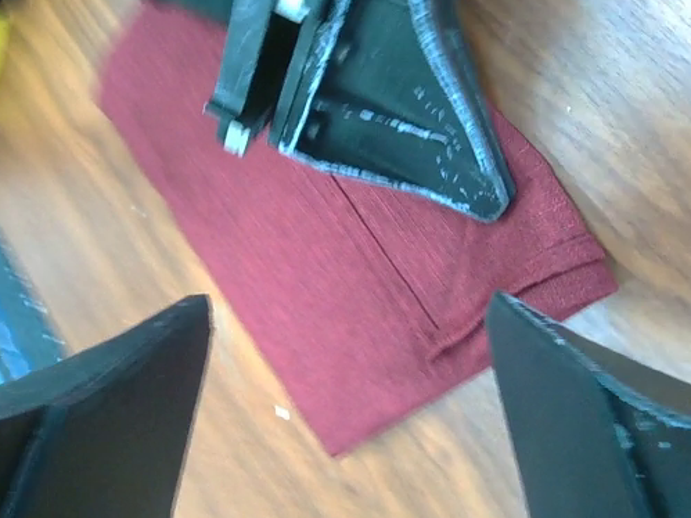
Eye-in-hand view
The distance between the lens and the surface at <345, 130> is 18.9 centimeters.
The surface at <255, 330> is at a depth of 29.0 centimeters.
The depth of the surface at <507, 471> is 23.2 centimeters.
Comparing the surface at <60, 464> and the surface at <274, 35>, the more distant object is the surface at <274, 35>.
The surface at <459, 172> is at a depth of 18.8 centimeters.
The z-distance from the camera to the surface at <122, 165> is 34.3 centimeters.
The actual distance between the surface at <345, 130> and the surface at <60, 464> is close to 14.0 centimeters.
